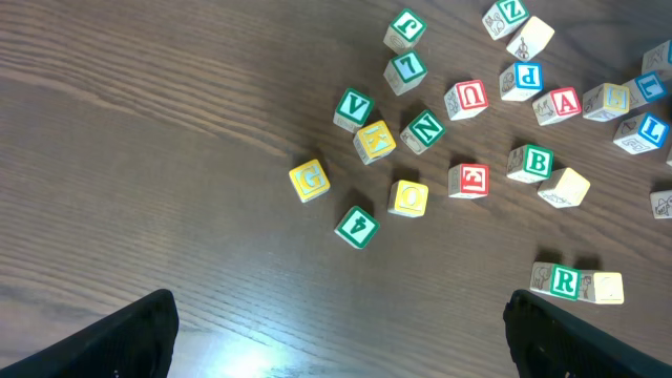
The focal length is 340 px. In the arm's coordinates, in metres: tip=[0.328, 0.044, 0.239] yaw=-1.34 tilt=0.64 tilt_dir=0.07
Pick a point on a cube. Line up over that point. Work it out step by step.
Cube: at (643, 131)
Going straight down, the gripper lands at: (307, 266)
Offset right in the image ≈ 0.352 m
Offset up in the image ≈ 0.144 m
Image right, in the arm's axes = (cos(yaw), sin(yaw)) = (cos(-1.34), sin(-1.34)) = (0.229, -0.973)
Image up, in the arm's axes = (-sin(yaw), cos(yaw)) = (0.973, 0.229)
Move = offset right × image right + offset up × image up = 0.352 × (0.229, -0.973) + 0.144 × (0.973, 0.229) = (0.221, -0.310) m
Target = tip + move = (0.328, 0.044) + (0.221, -0.310) = (0.549, -0.266) m
Length of the move = √(0.221² + (-0.310)²) = 0.381 m
Lined up before the move (within 0.02 m)? 0.381 ≥ 0.02, so no
